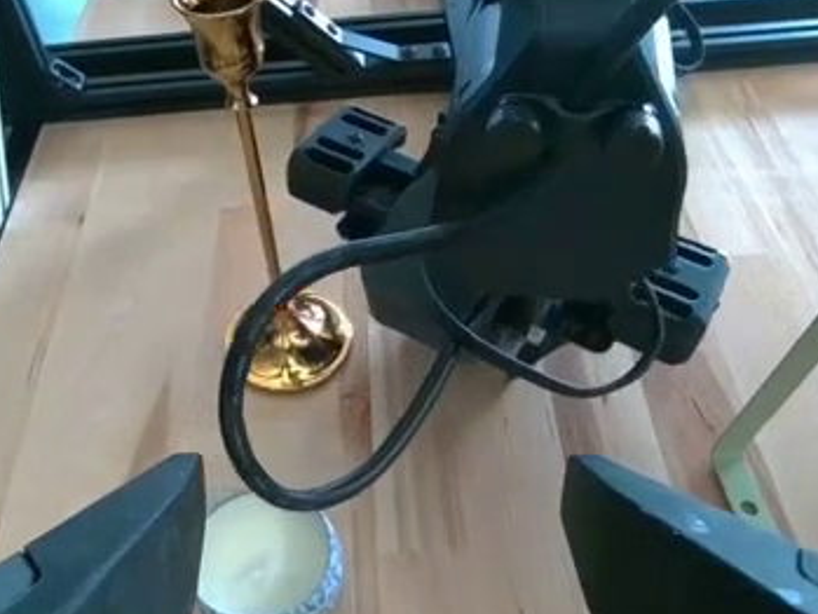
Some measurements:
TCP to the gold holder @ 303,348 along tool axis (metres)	0.27
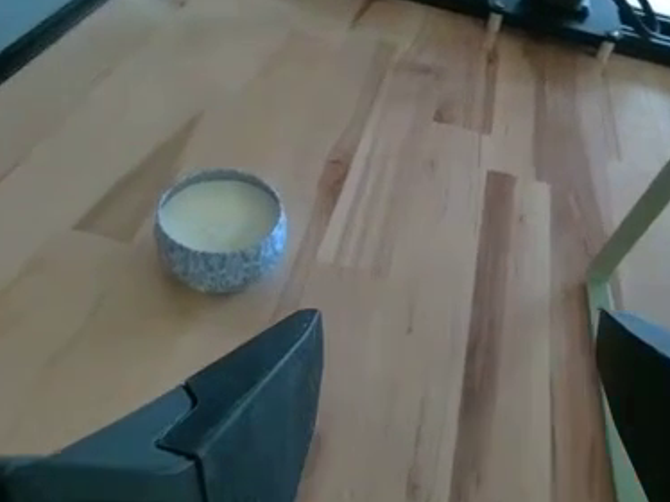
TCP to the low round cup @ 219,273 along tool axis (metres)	0.15
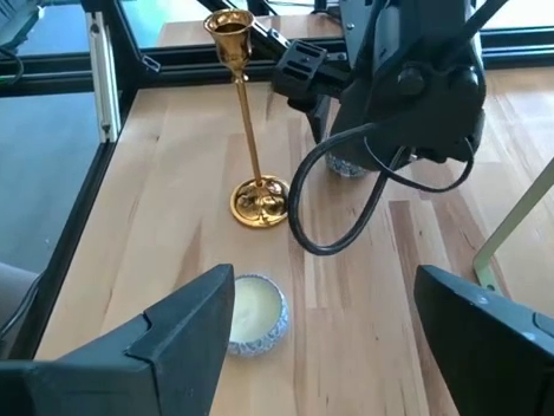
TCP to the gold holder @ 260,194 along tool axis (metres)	0.28
